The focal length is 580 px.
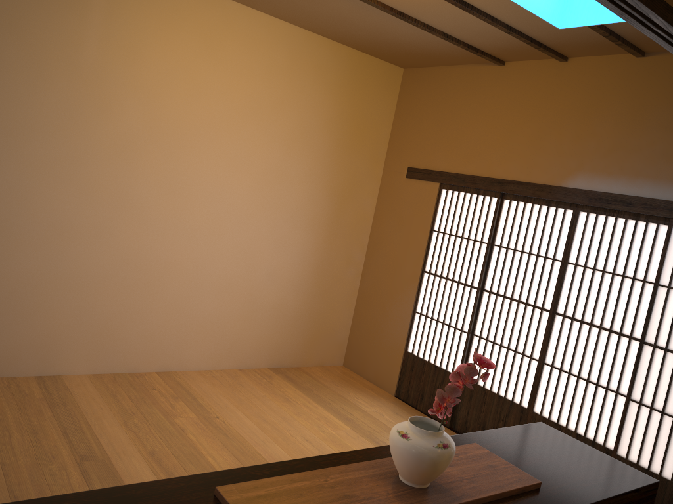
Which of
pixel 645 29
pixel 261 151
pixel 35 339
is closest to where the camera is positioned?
pixel 645 29

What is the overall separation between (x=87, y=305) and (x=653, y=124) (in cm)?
417

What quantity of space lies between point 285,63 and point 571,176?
2.50 m

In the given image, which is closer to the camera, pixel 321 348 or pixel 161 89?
pixel 161 89

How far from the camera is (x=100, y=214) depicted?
14.1 feet

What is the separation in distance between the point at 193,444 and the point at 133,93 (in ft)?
8.26

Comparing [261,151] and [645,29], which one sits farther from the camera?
[261,151]

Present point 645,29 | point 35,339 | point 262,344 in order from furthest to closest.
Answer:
point 262,344, point 35,339, point 645,29

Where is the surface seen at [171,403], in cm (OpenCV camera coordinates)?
(-120, 123, 424)

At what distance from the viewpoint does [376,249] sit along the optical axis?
19.0ft

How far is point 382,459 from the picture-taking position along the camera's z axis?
5.76 feet

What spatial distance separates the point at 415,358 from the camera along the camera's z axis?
5.24m

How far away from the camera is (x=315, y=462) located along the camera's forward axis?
66.6 inches

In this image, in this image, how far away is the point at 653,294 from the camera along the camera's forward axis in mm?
3698

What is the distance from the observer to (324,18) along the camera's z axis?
15.1 feet

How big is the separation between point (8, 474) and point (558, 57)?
4.37m

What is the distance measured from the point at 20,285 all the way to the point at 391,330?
10.3 feet

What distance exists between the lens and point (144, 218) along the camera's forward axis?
451 cm

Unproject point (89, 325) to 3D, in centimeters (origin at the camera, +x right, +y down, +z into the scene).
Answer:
(-187, 68, 440)

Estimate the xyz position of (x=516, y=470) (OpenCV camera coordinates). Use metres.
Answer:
(0.58, 0.76, 1.87)

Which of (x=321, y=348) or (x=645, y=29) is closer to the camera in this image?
(x=645, y=29)

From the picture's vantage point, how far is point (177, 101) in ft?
14.7

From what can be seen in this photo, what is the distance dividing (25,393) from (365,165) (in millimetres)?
3442
